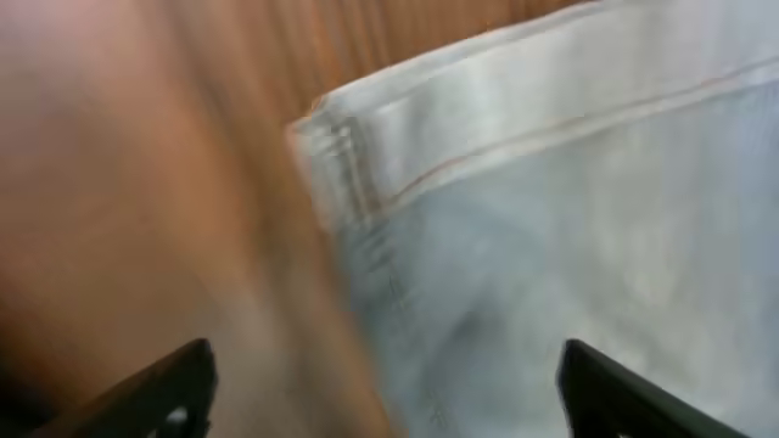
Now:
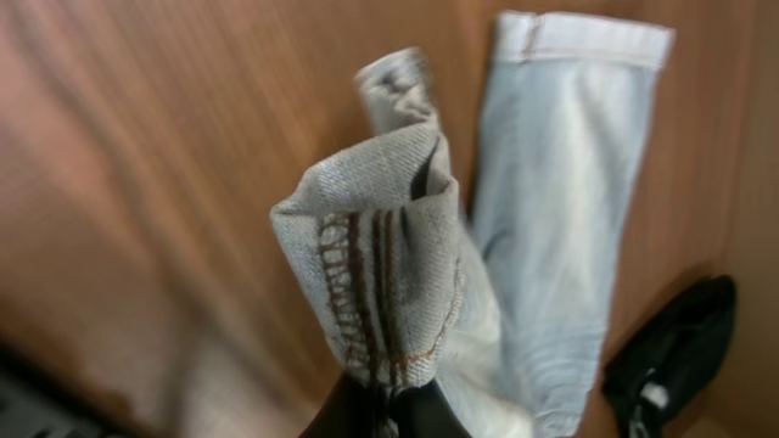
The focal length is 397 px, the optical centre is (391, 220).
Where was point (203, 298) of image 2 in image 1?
[352, 400]
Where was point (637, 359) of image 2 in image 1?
out of view
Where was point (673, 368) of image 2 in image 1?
out of view
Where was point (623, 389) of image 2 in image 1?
out of view
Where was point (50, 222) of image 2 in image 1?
[168, 275]
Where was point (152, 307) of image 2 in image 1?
[282, 401]
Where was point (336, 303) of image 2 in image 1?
moved
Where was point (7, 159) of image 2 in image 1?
[123, 178]
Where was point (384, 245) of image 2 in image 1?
moved
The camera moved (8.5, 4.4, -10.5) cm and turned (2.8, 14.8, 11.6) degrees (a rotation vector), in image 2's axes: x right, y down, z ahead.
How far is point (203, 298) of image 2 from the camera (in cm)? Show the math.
In image 1: (352, 400)
Lens distortion: small
With the camera's turn undone = (352, 400) rotated by (-2.8, -14.8, -11.6) degrees = (285, 449)
Disparity in y = 449 - 298 = 151 px
Pixels from centre = 449 - 220 = 229 px
Depth = (focal length · move down - pixels from centre · move ahead) / disparity = (397 · 4.4 - 229 · (-10.5)) / 151 = (1746.8 - (-2404.5)) / 151 = 4151.3 / 151 = 27.5 cm
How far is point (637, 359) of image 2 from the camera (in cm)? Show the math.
In image 1: out of view, so can't triangulate
Estimated depth ≈ 57.4 cm
